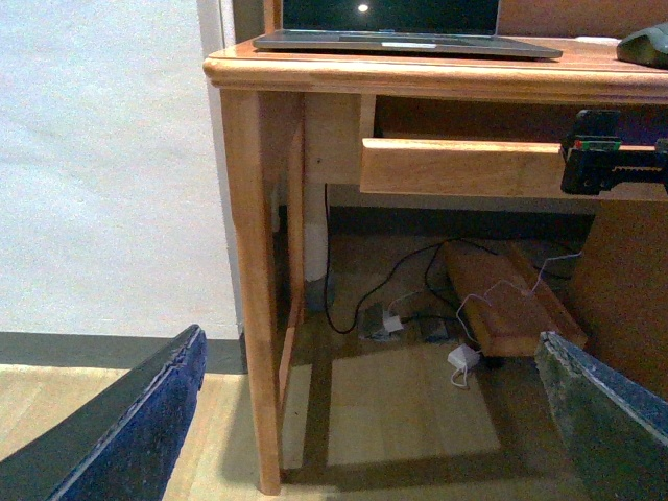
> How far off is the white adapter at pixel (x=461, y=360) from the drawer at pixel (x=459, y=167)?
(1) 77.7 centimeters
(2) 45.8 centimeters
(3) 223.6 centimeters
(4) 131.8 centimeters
1
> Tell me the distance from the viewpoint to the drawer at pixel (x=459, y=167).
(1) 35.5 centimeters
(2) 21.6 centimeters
1
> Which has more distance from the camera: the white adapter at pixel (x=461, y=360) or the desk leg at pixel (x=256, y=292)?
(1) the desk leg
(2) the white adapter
2
